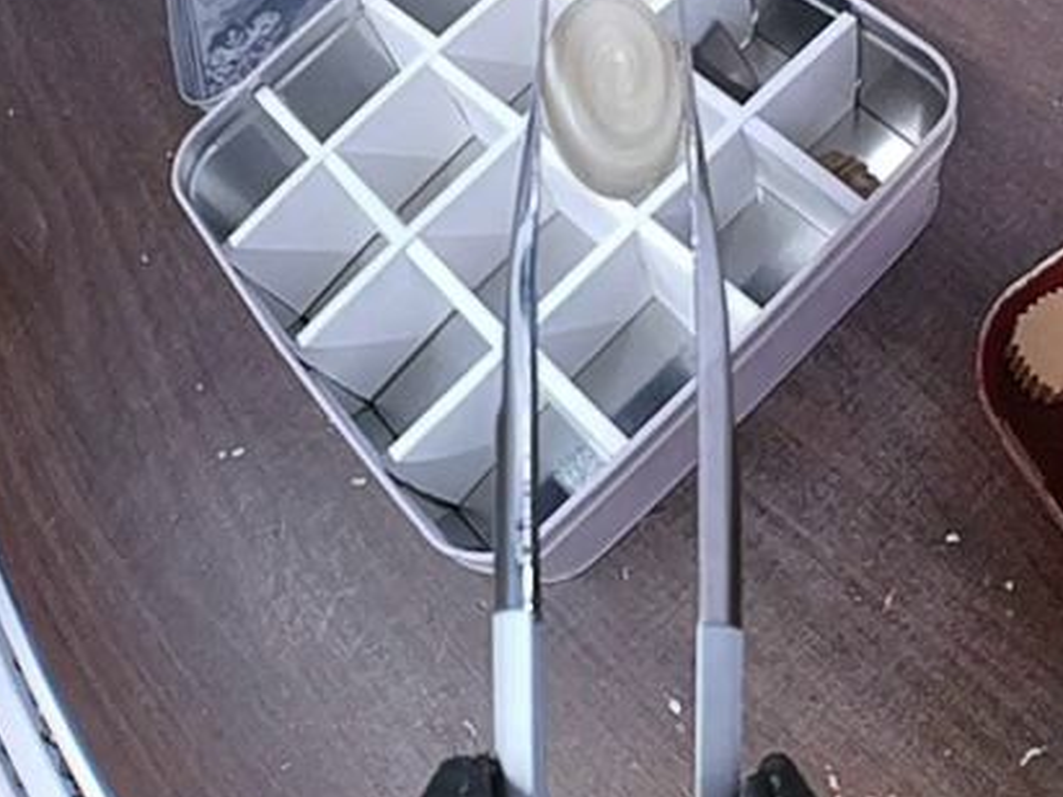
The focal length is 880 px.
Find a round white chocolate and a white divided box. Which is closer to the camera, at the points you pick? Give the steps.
Round white chocolate: pixel (611, 91), depth ≈ 14.2 cm
White divided box: pixel (347, 182), depth ≈ 25.1 cm
Depths: 14.2 < 25.1
Answer: round white chocolate
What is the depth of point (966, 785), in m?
0.203
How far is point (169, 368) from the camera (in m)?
0.305
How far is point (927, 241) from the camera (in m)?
0.258
